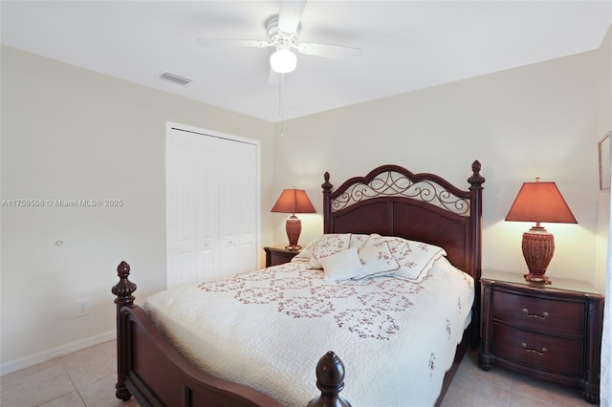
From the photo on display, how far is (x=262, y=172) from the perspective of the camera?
4.17 meters

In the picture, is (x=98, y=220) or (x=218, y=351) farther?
(x=98, y=220)

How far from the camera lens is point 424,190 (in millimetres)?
2973

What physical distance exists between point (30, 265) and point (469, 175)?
3770 millimetres

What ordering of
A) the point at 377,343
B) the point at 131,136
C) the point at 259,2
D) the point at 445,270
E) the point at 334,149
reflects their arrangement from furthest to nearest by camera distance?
the point at 334,149
the point at 131,136
the point at 445,270
the point at 259,2
the point at 377,343

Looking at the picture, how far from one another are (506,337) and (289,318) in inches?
69.6

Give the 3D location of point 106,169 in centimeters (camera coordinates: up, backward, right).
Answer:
(31, -274, -183)

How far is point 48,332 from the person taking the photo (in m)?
2.44

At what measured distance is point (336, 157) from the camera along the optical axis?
365 centimetres

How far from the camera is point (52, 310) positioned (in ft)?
8.04

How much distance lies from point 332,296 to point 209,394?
0.89 m

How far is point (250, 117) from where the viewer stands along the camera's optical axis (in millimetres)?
3979

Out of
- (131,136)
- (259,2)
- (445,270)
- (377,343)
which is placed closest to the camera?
(377,343)

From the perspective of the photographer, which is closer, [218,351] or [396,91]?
[218,351]

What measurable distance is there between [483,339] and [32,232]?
361cm

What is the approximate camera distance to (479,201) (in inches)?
101

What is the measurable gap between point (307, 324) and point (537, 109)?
2534 mm

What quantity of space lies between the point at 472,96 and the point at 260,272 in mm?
2473

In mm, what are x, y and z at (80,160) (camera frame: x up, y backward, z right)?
(370, -2592, -1958)

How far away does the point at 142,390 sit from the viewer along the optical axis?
170 cm

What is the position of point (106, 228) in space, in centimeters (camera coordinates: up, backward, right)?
(-23, -274, -183)

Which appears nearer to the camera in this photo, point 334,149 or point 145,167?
point 145,167

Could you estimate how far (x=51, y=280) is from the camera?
245 centimetres
